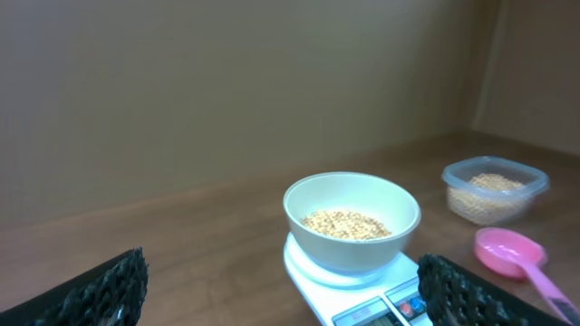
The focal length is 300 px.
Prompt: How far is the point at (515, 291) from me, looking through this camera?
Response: 36.5 cm.

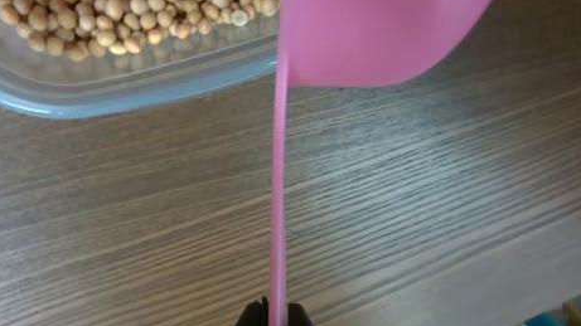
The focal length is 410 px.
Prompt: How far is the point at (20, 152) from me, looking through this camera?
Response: 19.9 cm.

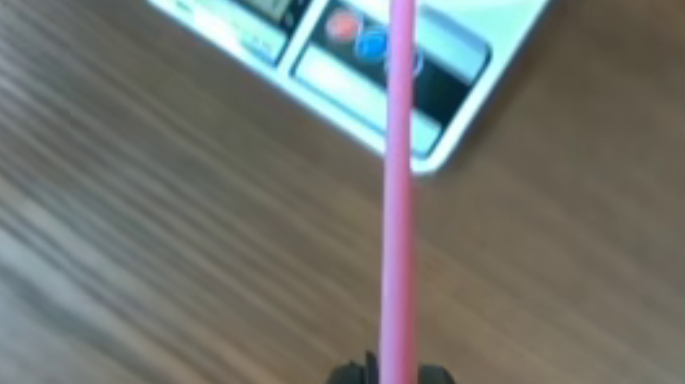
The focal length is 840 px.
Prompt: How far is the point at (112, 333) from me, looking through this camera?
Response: 41.7 cm.

